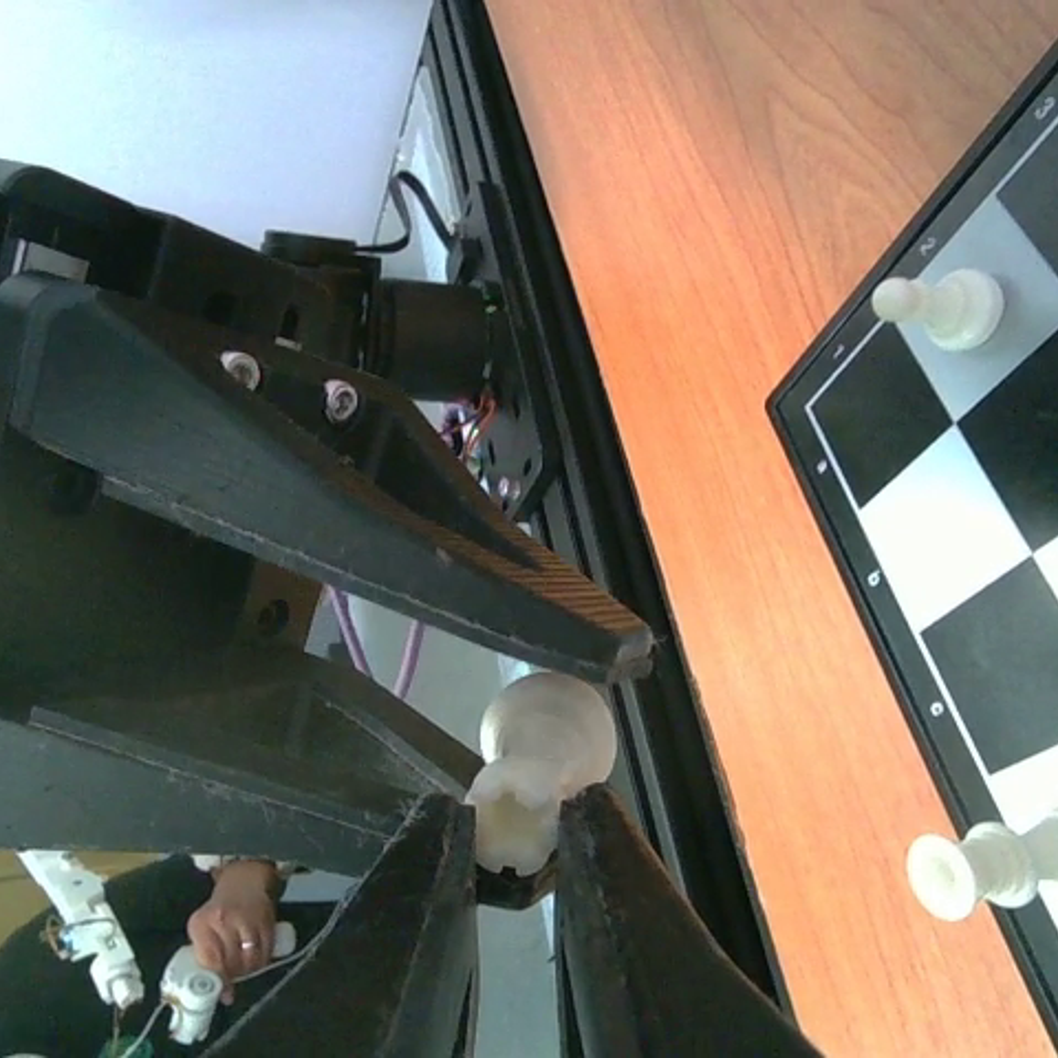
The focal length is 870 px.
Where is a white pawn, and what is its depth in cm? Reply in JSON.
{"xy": [959, 309], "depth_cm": 16.6}
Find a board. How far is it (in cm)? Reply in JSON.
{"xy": [1008, 490], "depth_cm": 16.4}
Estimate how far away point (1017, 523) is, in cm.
16.2
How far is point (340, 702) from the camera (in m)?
0.135
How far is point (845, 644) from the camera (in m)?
0.227
